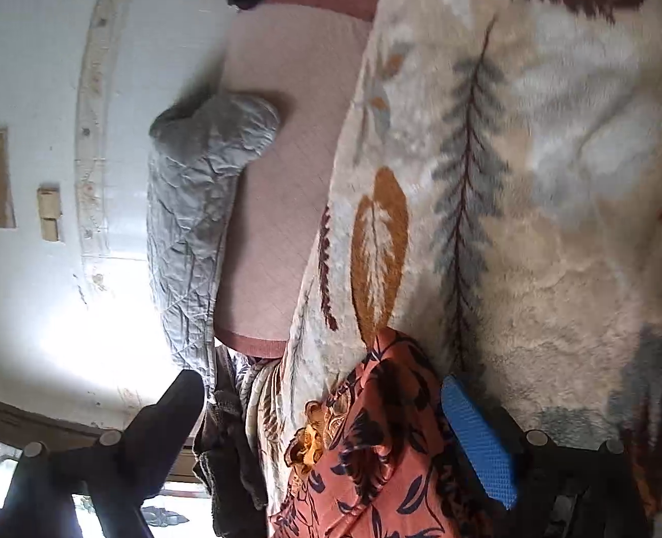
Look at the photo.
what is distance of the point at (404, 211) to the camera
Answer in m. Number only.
0.252
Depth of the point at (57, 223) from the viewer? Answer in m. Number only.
0.665
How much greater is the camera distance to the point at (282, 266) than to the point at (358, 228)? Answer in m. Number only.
0.222
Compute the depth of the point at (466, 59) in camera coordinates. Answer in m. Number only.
0.171
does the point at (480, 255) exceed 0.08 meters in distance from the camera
yes
